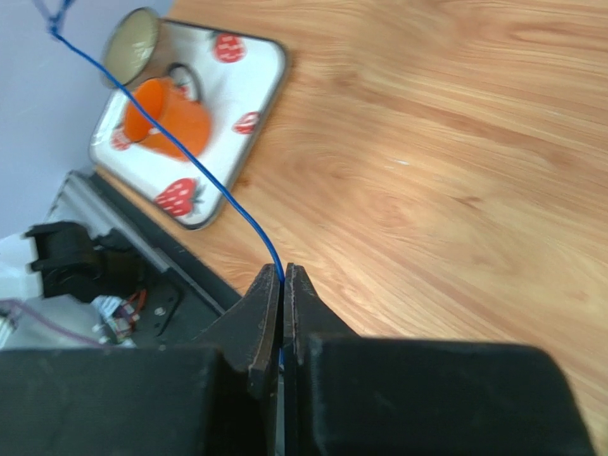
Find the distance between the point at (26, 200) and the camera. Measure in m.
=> 0.714
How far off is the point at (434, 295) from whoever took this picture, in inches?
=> 14.5
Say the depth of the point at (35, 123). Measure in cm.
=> 66.8
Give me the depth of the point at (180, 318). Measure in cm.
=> 51.8
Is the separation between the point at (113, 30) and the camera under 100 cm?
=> yep
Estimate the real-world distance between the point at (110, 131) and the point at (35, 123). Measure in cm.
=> 12.3
